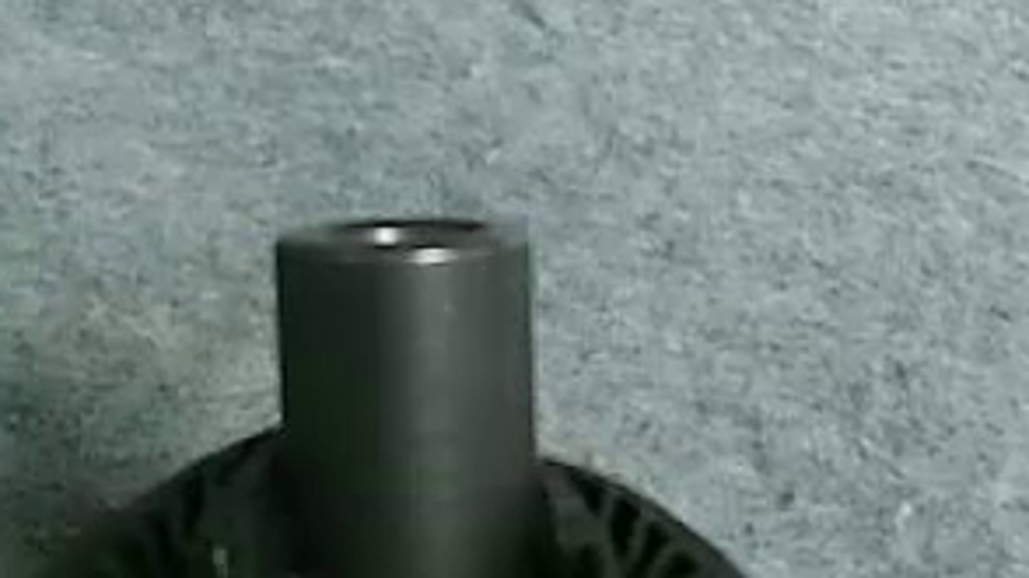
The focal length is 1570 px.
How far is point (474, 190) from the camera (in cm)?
28.3
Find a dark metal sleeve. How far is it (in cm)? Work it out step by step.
Location: (407, 467)
Opposite edges: (283, 490), (541, 471)
Span in the image = √((541 - 283)² + (490 - 471)²) = 259 px
Actual span ≈ 1.9 cm
Depth = focal length · actual span / span in the image = 1570 · 1.9 / 259 = 11.5 cm
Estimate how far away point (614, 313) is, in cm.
26.9
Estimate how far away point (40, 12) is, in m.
0.289
